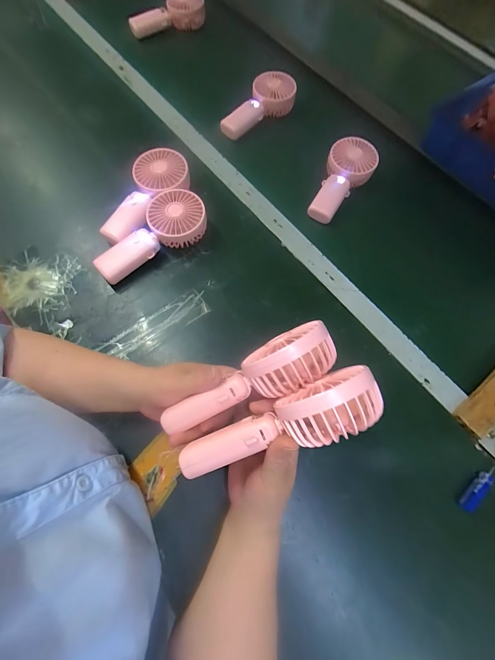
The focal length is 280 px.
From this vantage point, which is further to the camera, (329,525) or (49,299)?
(49,299)

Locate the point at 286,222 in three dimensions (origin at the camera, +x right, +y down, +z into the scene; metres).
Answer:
(0.067, -0.185, 0.486)

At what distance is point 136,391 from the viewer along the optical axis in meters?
0.296

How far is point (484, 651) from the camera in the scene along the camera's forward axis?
0.297m

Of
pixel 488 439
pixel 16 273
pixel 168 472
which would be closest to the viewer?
pixel 168 472

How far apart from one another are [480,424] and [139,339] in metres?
0.468

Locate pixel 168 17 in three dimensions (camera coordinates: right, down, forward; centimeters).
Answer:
(-18.1, -71.6, 64.6)

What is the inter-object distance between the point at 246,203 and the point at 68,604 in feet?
1.696

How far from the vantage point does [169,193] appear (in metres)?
0.438

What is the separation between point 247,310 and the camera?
1.398 ft

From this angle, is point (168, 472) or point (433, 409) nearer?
point (168, 472)

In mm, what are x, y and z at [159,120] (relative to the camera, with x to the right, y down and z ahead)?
(-178, -422, 569)

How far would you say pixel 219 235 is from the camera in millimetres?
461

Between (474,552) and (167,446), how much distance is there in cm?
38.6

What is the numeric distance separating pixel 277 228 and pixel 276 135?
303mm

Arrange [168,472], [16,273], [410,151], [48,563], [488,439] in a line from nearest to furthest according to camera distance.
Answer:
[48,563] → [168,472] → [488,439] → [16,273] → [410,151]

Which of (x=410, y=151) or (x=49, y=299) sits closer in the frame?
(x=49, y=299)

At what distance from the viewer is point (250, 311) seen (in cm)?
42.6

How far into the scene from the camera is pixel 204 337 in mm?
411

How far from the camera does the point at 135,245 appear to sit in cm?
41.1

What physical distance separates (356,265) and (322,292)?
20.4cm

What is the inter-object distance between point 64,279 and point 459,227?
70.1 centimetres

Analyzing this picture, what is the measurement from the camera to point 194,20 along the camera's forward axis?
0.646 m
